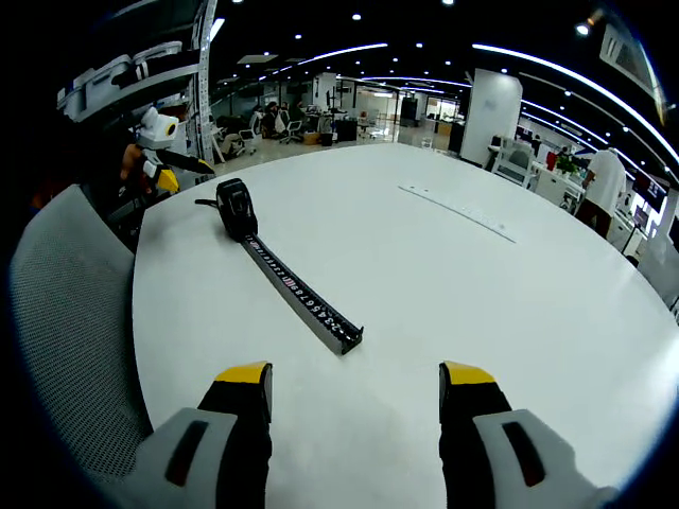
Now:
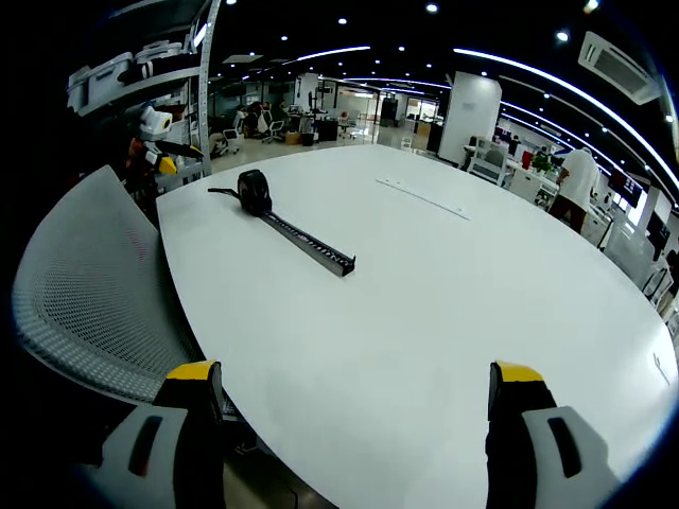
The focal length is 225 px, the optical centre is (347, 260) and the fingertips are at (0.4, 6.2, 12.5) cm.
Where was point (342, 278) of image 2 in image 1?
[340, 357]
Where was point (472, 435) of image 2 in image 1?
out of view
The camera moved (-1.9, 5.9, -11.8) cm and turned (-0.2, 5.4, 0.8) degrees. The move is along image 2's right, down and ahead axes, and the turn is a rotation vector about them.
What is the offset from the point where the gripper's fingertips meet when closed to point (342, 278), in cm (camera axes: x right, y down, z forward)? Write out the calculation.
In image 1: (340, 357)
Lens distortion: small
Without the rotation = (340, 357) rotated by (0.2, -5.4, -0.8) degrees = (320, 357)
Parallax in y = 357 - 278 = 79 px
Pixels from centre = 357 - 260 = 97 px
Depth = (focal length * move down - pixels from centre * move ahead) / parallax = (225 * 5.9 - 97 * (-11.8)) / 79 = (1327.5 - (-1144.6)) / 79 = 2472.1 / 79 = 31.3 cm
Right of the camera = (x - centre x) * depth / focal length = (342 - 347) * 31.3 / 225 = -0.7 cm
Down from the camera = (y - centre y) * depth / focal length = (278 - 260) * 31.3 / 225 = 2.5 cm
Offset = (right, down, depth) - fingertips = (-0.7, 2.5, 31.3) - (0.4, 6.2, 12.5) = (-1.1, -3.7, 18.8) cm
Between the fingers? no
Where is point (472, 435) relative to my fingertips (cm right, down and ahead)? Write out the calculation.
In image 1: out of view, so can't triangulate
Depth by eye: about 14.9 cm
Right of the camera: about 12.7 cm
Down from the camera: about 17.7 cm
Offset = (right, down, depth) - fingertips = (12.7, 17.7, 14.9) - (0.4, 6.2, 12.5) = (12.3, 11.5, 2.4) cm
Between the fingers? no
